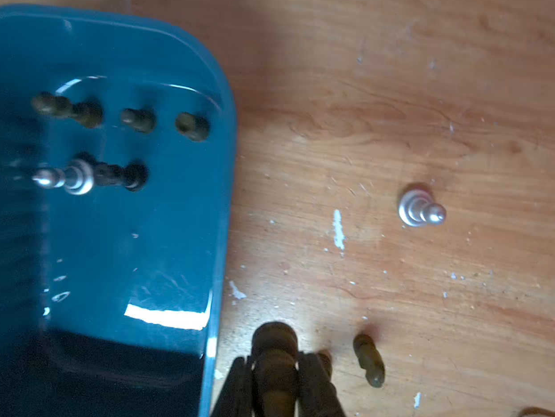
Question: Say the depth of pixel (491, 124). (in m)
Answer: about 0.212 meters

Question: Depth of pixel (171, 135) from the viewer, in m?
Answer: about 0.220 meters

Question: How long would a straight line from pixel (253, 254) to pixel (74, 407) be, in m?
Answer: about 0.163 meters

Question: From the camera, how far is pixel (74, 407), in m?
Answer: about 0.218 meters

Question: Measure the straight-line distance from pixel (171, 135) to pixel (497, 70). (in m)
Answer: about 0.236 meters

